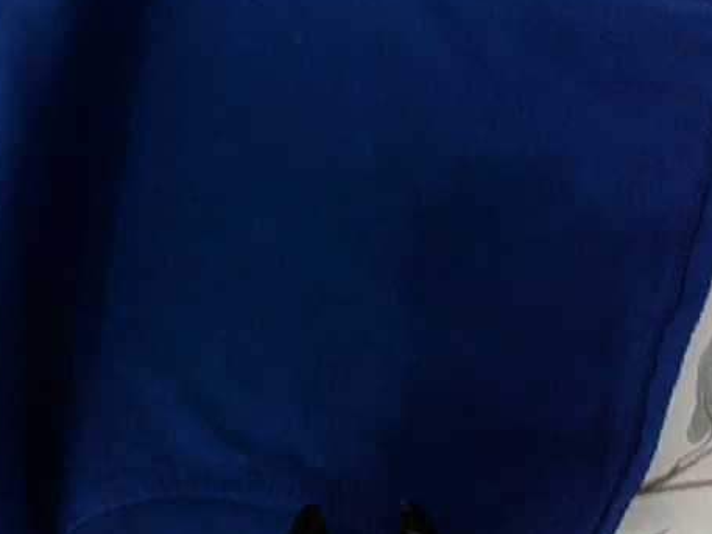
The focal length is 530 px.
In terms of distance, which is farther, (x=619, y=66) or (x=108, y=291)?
(x=108, y=291)

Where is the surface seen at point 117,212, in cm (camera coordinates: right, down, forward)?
(-5.3, -1.2, 11.0)

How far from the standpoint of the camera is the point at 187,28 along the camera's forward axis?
103 millimetres

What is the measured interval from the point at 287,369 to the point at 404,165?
47 mm

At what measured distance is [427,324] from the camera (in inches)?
3.99

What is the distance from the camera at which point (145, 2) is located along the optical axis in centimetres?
10.3

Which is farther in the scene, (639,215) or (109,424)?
(109,424)

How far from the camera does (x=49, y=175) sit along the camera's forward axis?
10.5cm

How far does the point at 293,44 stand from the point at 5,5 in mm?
71

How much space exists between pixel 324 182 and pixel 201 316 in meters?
0.038

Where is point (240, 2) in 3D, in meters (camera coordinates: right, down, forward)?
(-0.024, -0.056, 0.101)

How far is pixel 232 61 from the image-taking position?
10.2cm

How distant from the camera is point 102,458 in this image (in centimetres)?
11.6

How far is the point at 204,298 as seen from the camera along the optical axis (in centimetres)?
10.8

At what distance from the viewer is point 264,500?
10.9 cm

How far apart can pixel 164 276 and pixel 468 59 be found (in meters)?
0.077

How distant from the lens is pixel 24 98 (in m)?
0.098

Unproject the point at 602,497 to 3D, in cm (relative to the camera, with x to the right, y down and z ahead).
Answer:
(5.3, 5.0, 9.9)

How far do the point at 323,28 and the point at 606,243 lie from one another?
7.0 centimetres

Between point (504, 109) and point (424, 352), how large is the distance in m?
0.049
